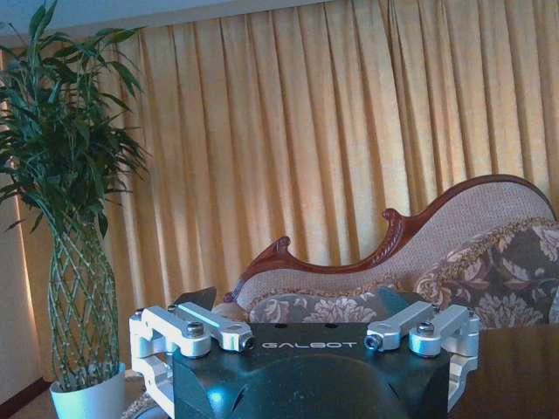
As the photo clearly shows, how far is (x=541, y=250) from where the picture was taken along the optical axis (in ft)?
4.685

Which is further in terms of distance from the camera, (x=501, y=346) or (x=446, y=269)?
(x=446, y=269)

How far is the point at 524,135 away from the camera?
2.250m

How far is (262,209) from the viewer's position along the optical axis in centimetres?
230.5

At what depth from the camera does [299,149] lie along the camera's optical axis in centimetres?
228.5

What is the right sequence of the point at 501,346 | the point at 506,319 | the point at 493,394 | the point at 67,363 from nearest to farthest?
the point at 493,394 < the point at 501,346 < the point at 506,319 < the point at 67,363

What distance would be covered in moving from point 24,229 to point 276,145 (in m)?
1.790

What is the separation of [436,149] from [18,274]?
291.2 cm

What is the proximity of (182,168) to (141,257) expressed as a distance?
67.1 cm

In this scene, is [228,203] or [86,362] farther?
[228,203]

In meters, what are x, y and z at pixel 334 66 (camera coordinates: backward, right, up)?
(-2.269, 0.354, 0.974)

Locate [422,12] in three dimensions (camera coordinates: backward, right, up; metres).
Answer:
(-2.269, 0.937, 1.339)

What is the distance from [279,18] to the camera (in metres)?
2.278

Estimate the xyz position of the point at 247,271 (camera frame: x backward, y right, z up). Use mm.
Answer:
(-1767, -173, -299)

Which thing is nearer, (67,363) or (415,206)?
(67,363)

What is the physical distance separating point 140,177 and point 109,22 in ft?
3.178

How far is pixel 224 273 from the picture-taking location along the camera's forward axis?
2335mm

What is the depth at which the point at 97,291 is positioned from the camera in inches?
69.88

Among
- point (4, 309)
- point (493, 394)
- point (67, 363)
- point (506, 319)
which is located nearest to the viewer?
point (493, 394)

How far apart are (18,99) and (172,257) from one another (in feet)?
4.015

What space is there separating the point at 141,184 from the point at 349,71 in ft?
5.233

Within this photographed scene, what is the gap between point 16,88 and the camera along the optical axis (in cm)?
155.5

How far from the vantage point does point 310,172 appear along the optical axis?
2.284 metres
